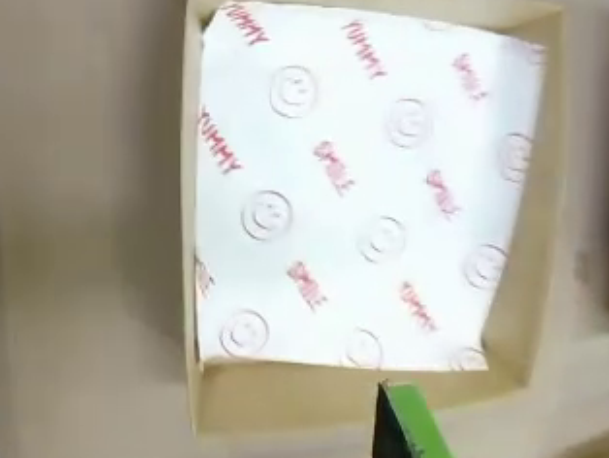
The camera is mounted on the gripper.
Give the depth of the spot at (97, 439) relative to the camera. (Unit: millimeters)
I'd say 253 millimeters.
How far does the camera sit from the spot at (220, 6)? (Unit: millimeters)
Around 221 millimeters.
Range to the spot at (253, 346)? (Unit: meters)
0.259 meters from the camera.
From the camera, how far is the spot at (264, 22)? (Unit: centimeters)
Somewhere near 22.9 centimeters.
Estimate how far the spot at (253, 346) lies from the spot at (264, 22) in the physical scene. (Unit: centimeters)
Close to 11.7 centimeters.
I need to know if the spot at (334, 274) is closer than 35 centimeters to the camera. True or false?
True.
